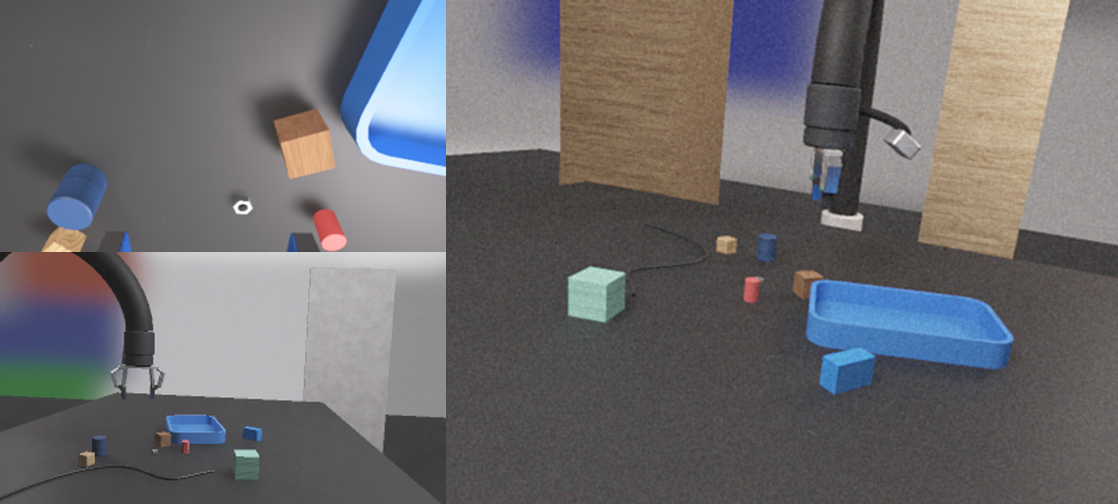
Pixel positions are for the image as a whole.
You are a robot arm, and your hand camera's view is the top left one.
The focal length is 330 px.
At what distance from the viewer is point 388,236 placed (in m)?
0.282

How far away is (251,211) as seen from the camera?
0.265m

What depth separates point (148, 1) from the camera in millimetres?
189

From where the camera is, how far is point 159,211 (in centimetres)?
26.3
